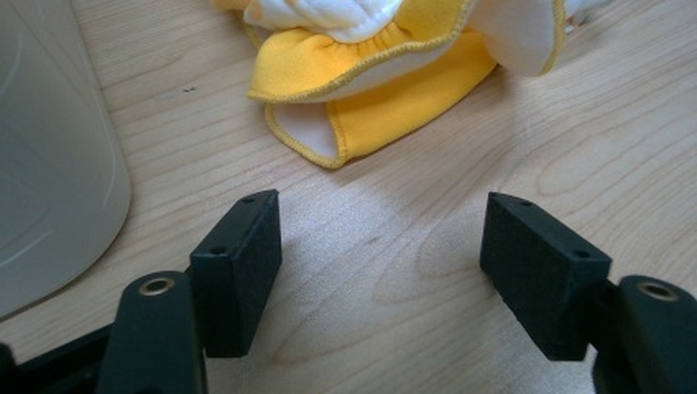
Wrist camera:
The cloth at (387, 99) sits 4.8 inches from the camera.
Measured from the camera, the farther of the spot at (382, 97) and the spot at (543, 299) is the spot at (382, 97).
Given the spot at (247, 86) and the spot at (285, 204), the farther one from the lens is the spot at (247, 86).
